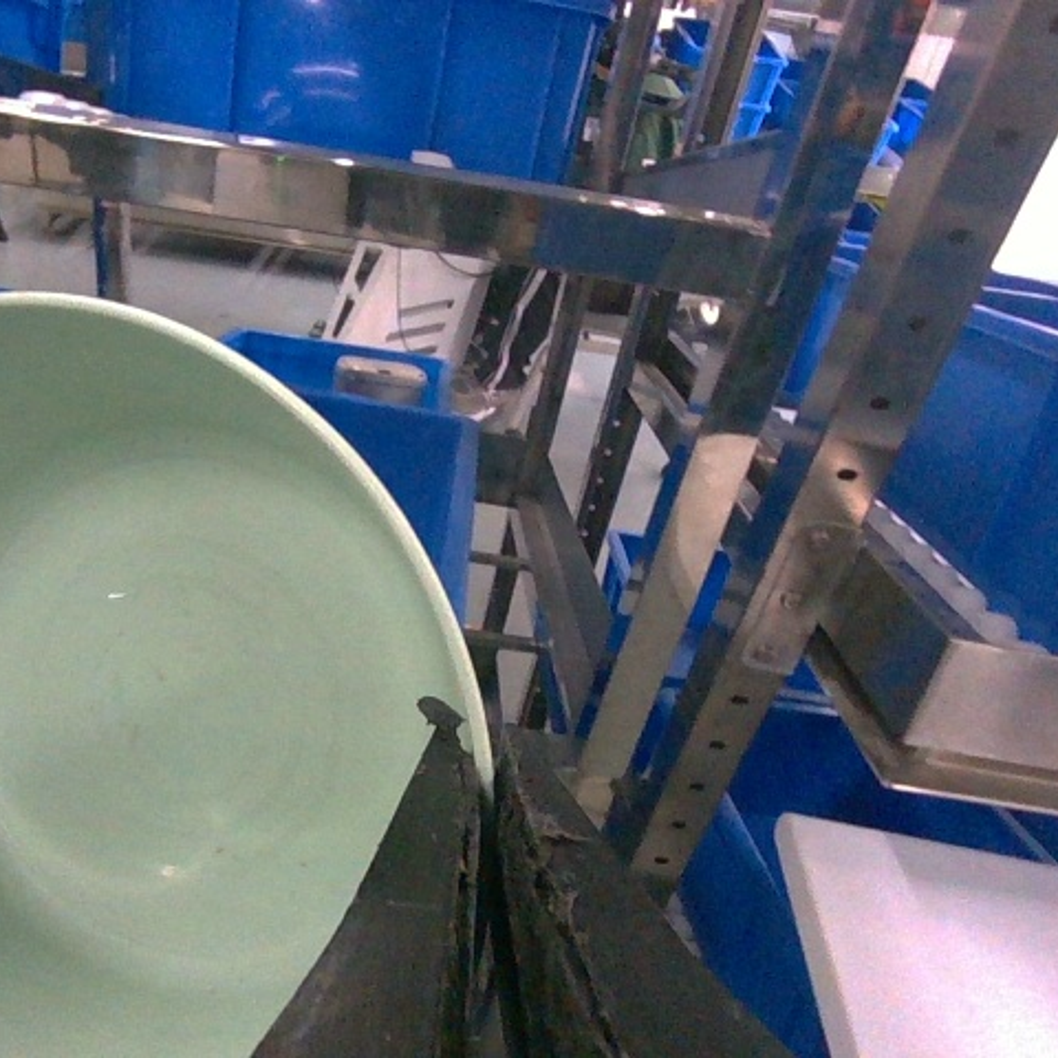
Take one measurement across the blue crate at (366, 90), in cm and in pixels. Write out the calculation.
True size ≈ 43.3 cm
Endpoints: (106, 90), (585, 90)
Size in pixels = 585 − 106 = 479 px
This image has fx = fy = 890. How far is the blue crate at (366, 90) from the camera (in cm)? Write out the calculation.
Depth = focal length × true size ÷ size in pixels = 890 × 43.3 ÷ 479 = 80.5 cm
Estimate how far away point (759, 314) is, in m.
0.481
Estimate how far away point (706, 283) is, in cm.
46.8
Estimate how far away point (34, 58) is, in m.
0.986
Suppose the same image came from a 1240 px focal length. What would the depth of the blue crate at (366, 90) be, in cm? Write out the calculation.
Depth = focal length × true size ÷ size in pixels = 1240 × 43.3 ÷ 479 = 112.1 cm
